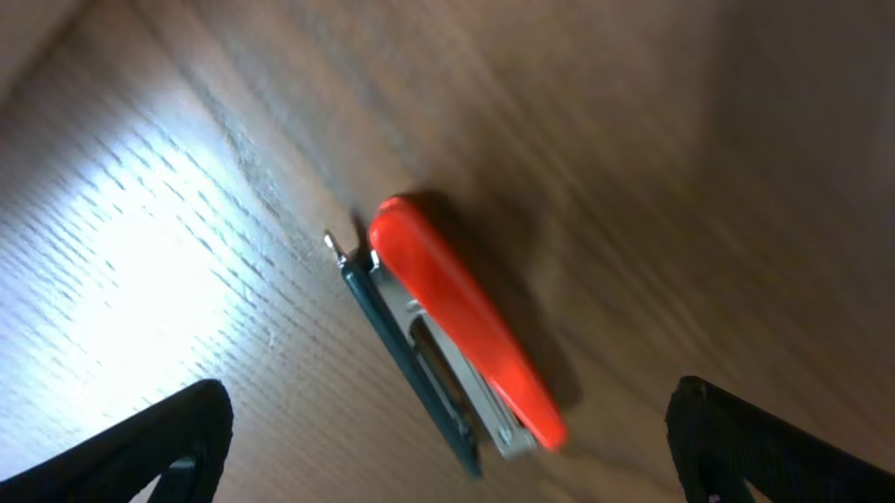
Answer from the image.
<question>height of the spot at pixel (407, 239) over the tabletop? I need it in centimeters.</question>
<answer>It's 2.0 centimetres up.</answer>
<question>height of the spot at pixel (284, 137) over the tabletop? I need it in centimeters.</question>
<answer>Its height is 0.0 centimetres.</answer>
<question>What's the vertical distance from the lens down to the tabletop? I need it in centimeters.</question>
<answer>It's 15.2 centimetres up.</answer>
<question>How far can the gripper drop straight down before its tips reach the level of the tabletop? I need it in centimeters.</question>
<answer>The tips are 7.0 centimetres up.</answer>
